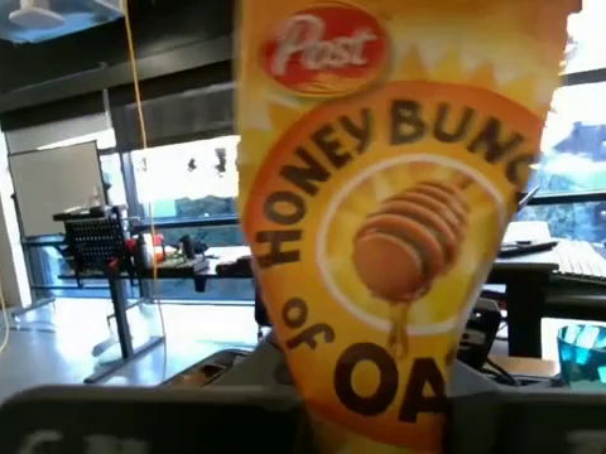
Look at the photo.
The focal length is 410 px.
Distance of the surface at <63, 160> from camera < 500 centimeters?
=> yep
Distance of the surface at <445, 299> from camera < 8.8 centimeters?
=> yep
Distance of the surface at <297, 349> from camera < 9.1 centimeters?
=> yep
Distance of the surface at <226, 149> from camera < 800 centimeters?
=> yep
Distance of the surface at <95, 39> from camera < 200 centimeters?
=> nope
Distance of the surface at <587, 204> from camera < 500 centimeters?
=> yep
